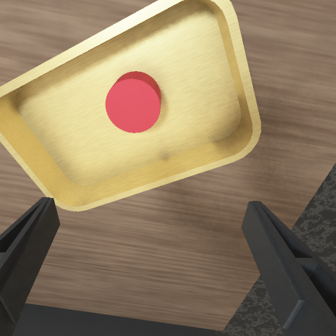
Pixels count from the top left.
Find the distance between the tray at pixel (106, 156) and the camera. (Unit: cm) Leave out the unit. 29.2
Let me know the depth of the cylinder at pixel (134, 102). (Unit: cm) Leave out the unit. 22.2
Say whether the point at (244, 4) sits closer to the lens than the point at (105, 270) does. yes
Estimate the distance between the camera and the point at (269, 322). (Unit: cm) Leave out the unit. 179.9
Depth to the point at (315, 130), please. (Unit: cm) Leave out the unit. 28.0
